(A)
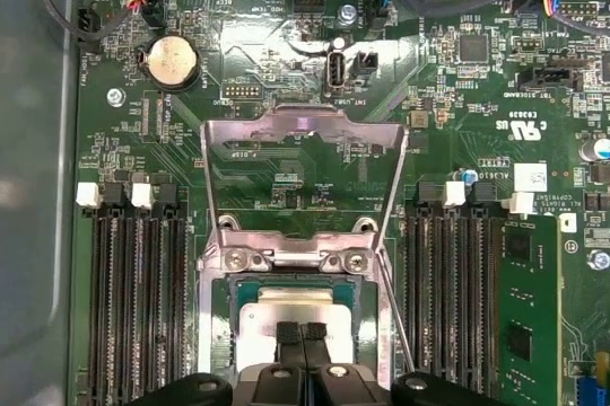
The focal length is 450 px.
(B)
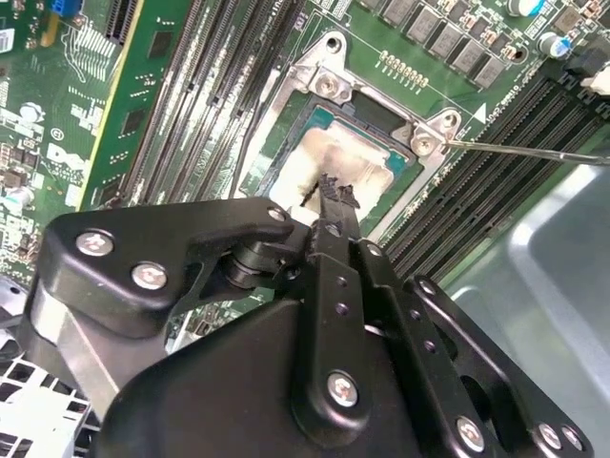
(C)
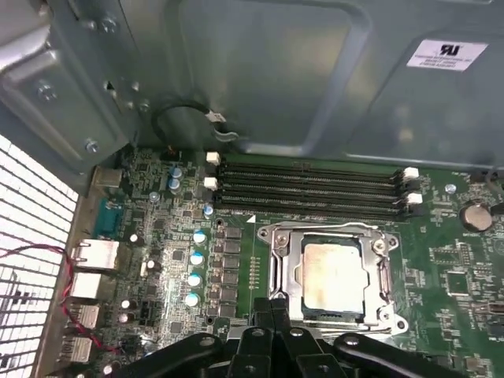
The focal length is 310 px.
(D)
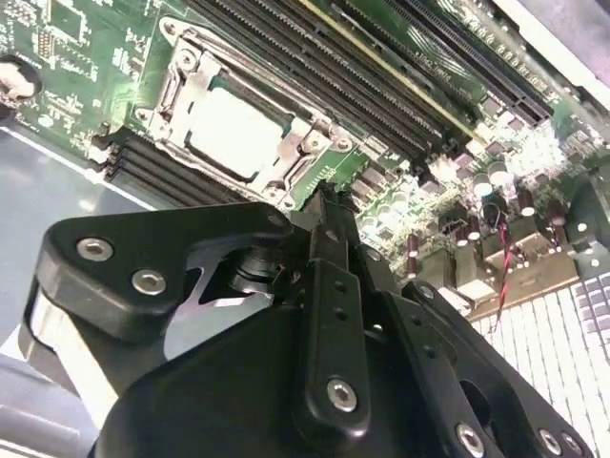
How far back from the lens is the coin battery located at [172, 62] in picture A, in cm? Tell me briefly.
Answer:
About 17.8 centimeters from the camera.
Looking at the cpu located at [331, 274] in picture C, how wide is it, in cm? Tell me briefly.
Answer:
It's about 4.5 centimeters across.
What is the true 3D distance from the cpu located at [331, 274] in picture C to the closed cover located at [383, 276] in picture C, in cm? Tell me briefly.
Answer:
Approximately 3.7 centimeters.
